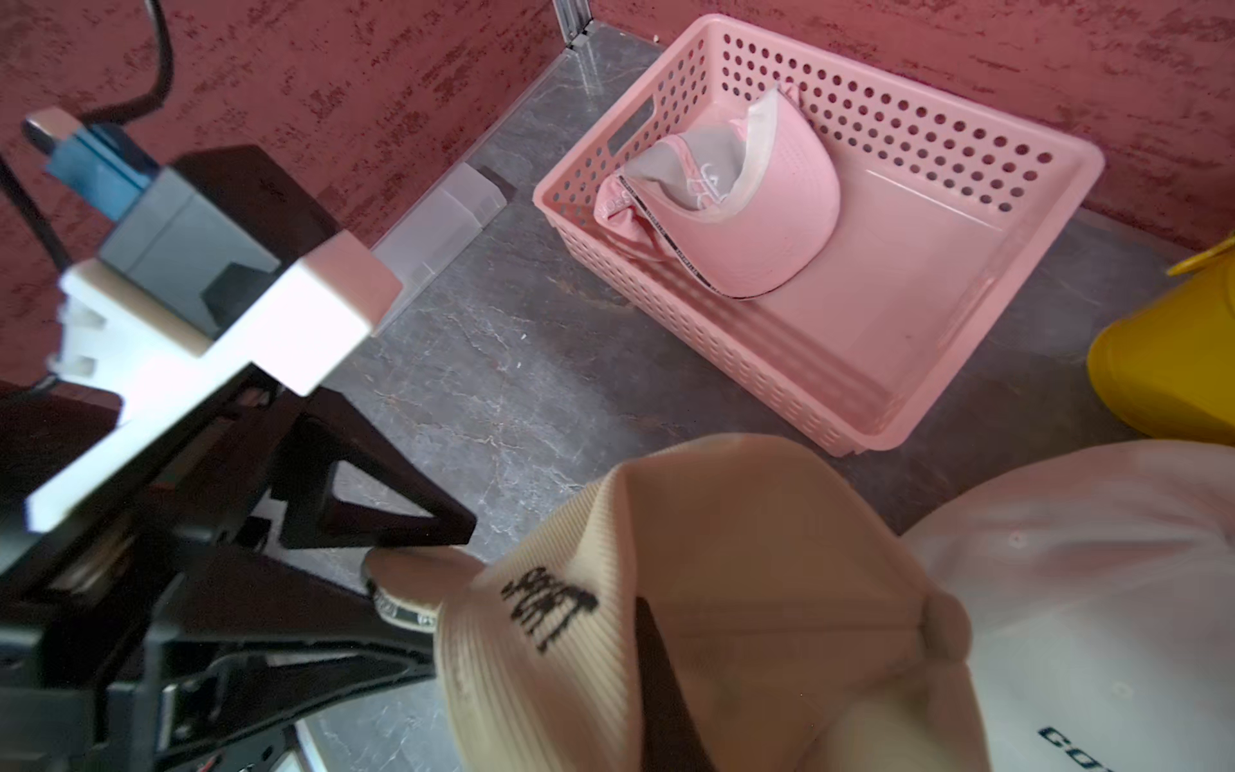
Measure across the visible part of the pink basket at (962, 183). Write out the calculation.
Physical span ≈ 34.7 cm
Opposite edges: (654, 64), (992, 323)
Span in pixels = √((992 - 654)² + (323 - 64)²) = 426 px
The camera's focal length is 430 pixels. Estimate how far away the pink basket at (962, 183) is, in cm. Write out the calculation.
Distance = focal length × physical span / span in pixels = 430 × 34.7 / 426 = 35.0 cm
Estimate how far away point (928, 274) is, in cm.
36.5
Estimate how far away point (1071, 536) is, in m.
0.213
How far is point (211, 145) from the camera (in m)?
0.429
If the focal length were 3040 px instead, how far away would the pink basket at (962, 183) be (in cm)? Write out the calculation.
Distance = focal length × physical span / span in pixels = 3040 × 34.7 / 426 = 247.6 cm
